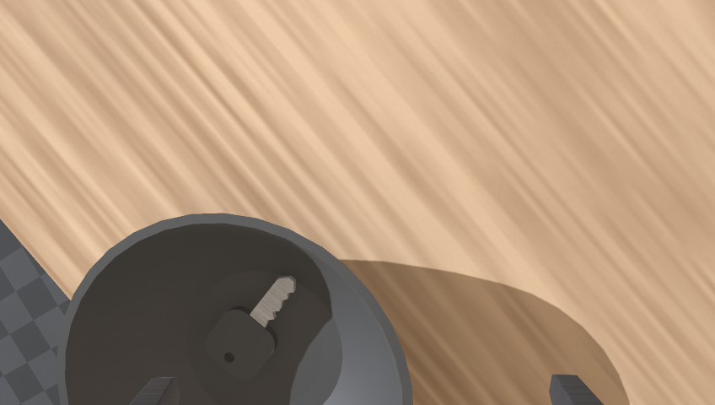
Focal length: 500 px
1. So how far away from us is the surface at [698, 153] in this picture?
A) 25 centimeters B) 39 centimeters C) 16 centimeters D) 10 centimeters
C)
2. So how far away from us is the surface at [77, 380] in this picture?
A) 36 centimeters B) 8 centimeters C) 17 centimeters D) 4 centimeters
C)
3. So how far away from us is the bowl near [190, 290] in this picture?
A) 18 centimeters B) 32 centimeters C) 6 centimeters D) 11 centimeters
A)
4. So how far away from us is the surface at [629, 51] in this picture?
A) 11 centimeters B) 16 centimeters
B)
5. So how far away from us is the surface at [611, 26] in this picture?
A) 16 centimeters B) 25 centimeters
A)
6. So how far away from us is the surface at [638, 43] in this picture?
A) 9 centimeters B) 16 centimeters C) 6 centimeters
B)
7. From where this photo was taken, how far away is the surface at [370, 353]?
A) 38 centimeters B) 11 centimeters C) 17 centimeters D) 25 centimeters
C)
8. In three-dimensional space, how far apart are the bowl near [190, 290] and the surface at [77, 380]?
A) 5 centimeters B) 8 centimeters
A)
